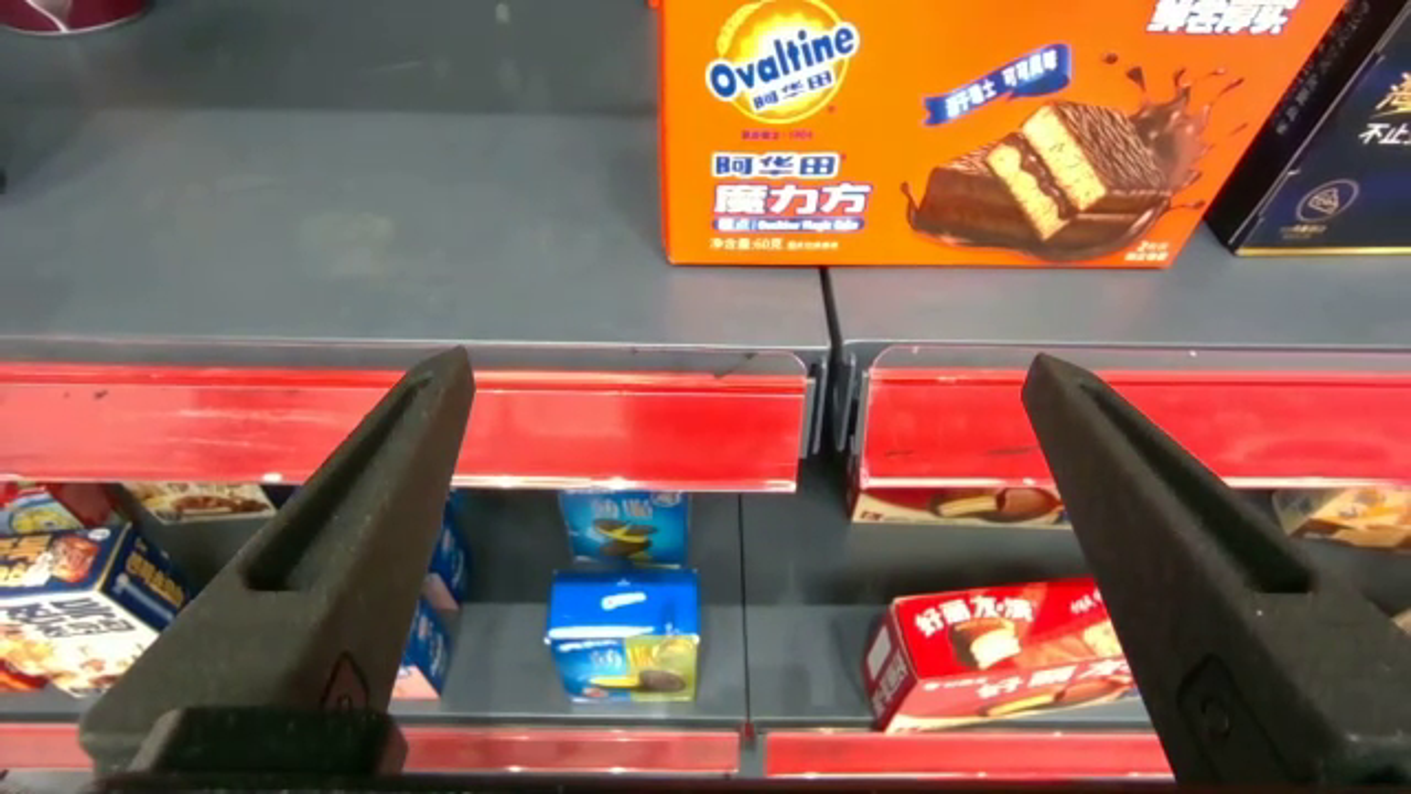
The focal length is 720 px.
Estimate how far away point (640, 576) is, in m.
0.484
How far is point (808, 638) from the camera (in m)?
0.594
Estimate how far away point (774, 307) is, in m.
0.242
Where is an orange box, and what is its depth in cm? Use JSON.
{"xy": [968, 133], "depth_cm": 21.6}
